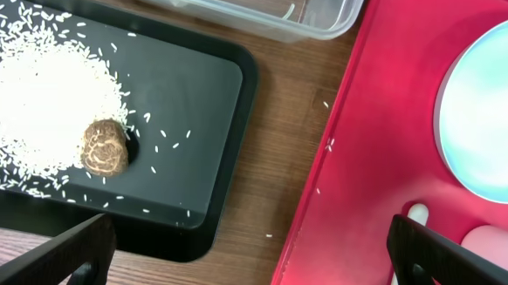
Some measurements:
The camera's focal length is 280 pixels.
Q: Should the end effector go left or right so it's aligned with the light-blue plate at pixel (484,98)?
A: Right
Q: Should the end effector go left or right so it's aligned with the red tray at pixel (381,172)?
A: Right
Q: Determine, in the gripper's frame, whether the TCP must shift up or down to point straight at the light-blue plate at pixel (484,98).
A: Down
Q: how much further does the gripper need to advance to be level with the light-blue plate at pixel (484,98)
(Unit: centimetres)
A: 20.0 centimetres
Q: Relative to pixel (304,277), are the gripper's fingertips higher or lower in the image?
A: Higher
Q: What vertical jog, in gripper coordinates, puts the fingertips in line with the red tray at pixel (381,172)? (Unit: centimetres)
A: Down 9.4 centimetres
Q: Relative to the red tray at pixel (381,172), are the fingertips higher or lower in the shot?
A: Lower
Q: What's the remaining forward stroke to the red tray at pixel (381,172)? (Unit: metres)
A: 0.168 metres
